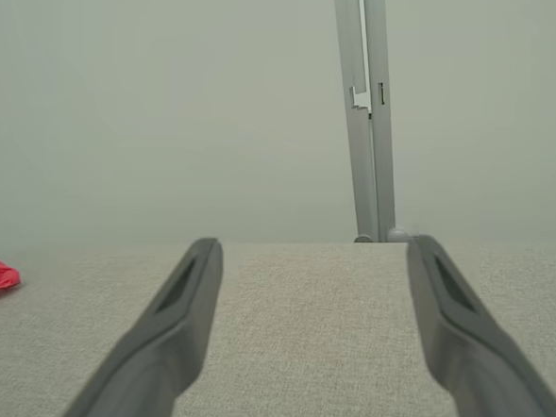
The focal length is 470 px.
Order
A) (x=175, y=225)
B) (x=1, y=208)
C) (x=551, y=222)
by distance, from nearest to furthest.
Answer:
1. (x=551, y=222)
2. (x=175, y=225)
3. (x=1, y=208)

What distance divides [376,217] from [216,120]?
0.33 metres

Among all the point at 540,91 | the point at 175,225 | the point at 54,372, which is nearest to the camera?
the point at 54,372

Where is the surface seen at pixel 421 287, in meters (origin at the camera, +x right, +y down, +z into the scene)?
(0.030, 0.016, 0.095)

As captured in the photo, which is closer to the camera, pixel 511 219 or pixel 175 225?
pixel 511 219

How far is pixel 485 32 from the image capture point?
0.67 meters

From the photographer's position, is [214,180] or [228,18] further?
[214,180]

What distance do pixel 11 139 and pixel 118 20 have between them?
0.37 meters

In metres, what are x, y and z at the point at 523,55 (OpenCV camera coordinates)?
(0.361, -0.225, 0.668)

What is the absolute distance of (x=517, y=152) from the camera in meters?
0.72

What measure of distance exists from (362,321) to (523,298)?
13.3 cm

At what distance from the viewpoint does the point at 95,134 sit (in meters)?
0.92

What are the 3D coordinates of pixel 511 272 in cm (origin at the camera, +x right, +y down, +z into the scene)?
(21.4, 5.9, 41.8)

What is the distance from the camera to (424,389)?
0.30 metres

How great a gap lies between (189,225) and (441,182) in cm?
48.5

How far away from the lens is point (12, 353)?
413 millimetres

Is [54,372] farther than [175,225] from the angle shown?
No

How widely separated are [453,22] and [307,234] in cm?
42.8

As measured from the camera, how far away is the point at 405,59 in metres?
0.72

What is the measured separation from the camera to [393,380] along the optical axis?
307mm

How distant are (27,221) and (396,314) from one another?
94.9 cm

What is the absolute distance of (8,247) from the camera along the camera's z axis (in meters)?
1.10

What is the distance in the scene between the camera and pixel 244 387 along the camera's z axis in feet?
1.06
